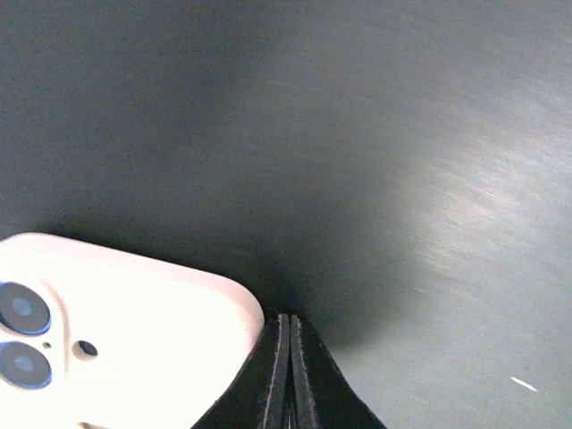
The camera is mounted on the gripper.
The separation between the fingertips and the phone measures 4.5 cm.
